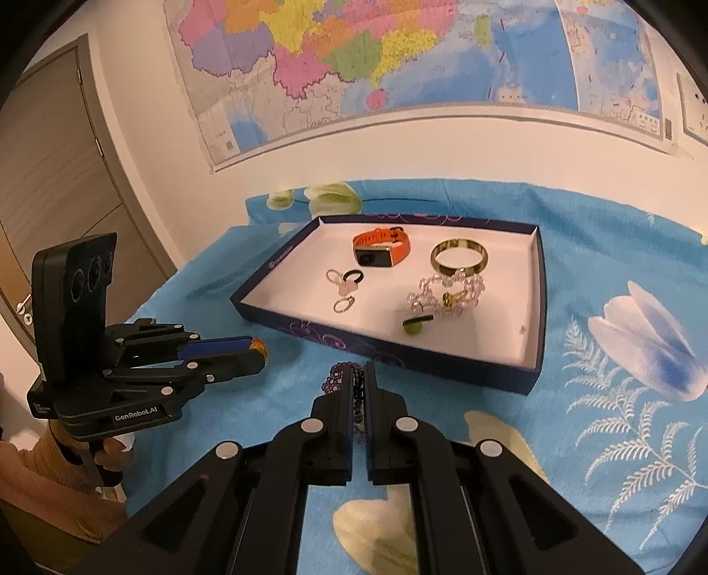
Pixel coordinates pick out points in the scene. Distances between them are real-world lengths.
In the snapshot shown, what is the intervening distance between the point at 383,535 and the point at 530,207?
0.374 meters

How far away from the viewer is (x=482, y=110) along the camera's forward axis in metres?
0.250

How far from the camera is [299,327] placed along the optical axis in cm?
23.7

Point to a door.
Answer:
(53, 176)

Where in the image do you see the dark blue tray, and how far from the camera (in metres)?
(376, 351), 0.200 metres

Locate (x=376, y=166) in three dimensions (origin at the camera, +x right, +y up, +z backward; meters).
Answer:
(0.033, 0.222, -0.393)

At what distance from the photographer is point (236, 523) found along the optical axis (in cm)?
4.8

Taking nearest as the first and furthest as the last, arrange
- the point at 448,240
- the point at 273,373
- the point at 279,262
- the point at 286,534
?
the point at 286,534 → the point at 273,373 → the point at 448,240 → the point at 279,262

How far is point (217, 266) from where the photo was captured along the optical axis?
0.427m

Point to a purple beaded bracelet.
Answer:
(338, 376)

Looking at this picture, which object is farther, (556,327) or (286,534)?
(556,327)

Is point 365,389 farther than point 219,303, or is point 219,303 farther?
point 219,303

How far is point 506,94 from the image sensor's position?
216mm

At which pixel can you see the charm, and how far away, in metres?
(262, 347), 0.181 metres

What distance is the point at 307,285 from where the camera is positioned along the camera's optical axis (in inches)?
12.20

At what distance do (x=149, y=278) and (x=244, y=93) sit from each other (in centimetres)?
110.8

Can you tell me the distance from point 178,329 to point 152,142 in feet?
3.230

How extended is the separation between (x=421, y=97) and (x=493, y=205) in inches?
7.02

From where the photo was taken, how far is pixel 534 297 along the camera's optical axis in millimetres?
202

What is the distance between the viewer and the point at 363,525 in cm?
12.2

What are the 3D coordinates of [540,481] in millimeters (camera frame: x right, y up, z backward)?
(49, -46, -48)
